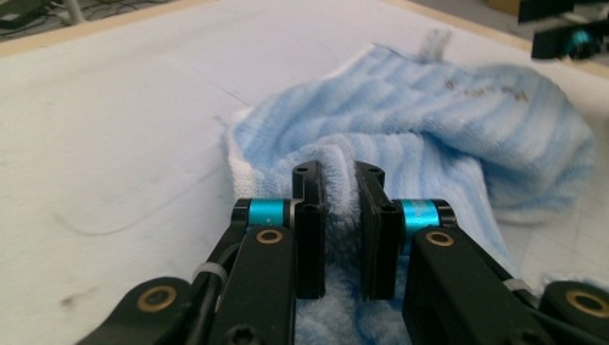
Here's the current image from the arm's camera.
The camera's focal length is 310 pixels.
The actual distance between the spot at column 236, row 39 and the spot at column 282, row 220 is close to 297 millimeters.
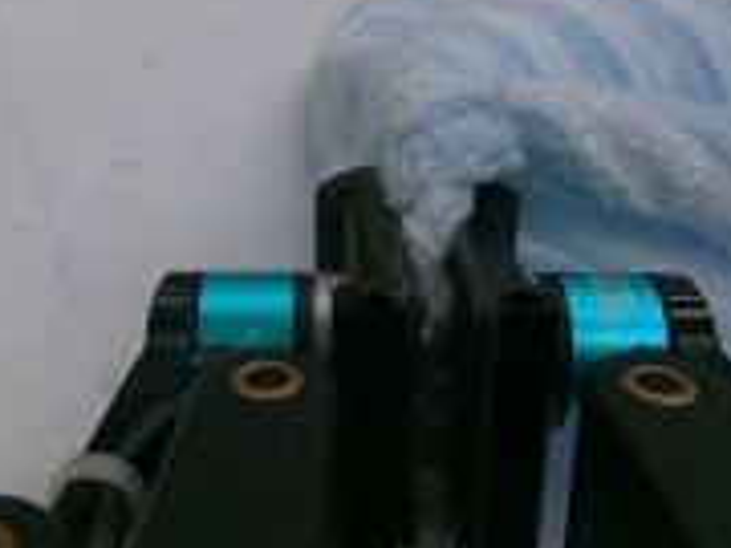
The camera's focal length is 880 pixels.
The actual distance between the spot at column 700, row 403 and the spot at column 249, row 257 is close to 121 millimeters.
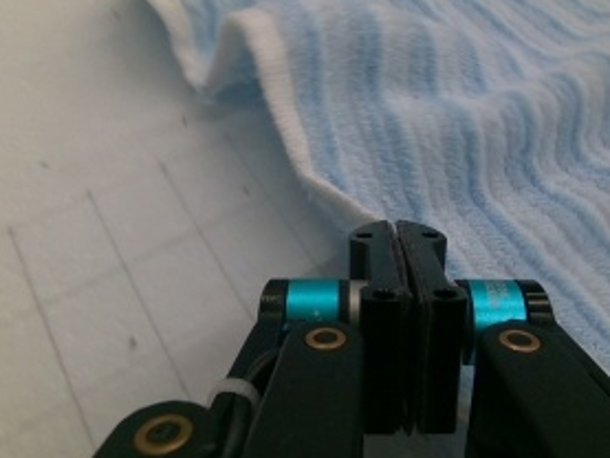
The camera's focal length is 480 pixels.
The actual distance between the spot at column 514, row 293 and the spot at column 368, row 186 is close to 45 millimeters.
